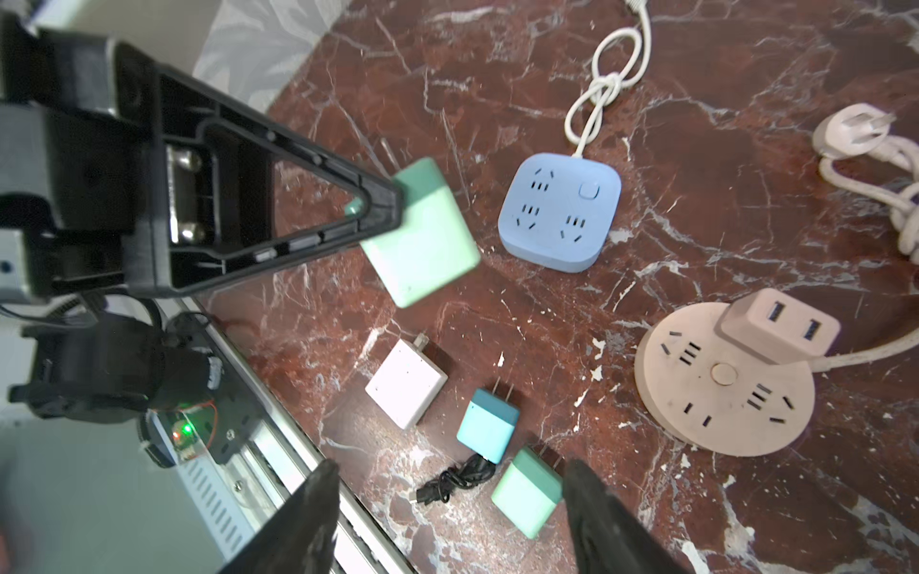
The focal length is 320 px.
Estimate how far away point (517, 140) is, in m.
0.370
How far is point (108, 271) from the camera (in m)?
0.098
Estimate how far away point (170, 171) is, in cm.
9.5
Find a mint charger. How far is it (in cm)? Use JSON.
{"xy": [422, 237], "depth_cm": 12.7}
